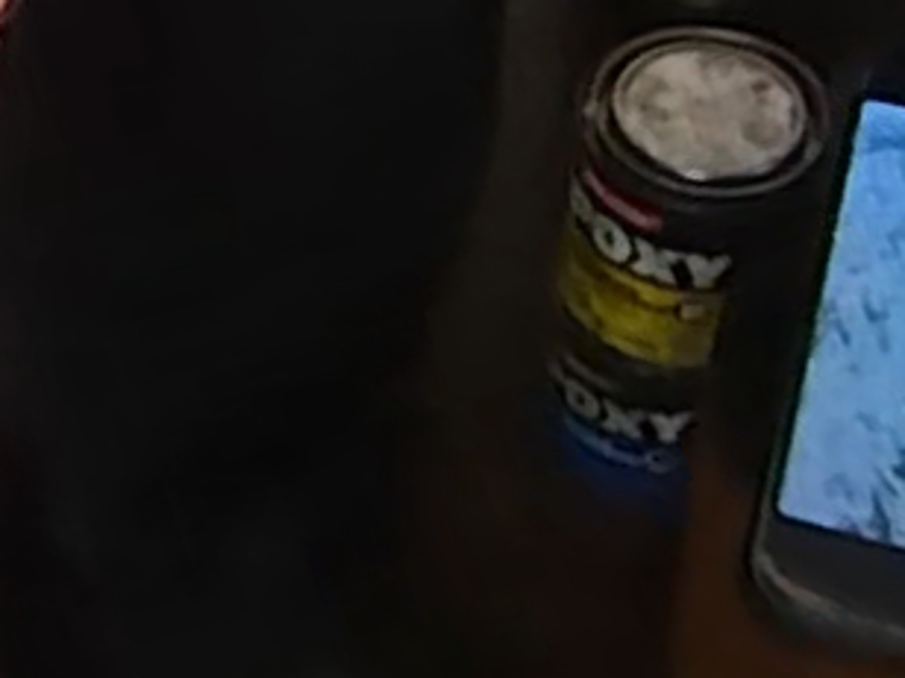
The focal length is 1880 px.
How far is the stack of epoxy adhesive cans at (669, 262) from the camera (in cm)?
56.9
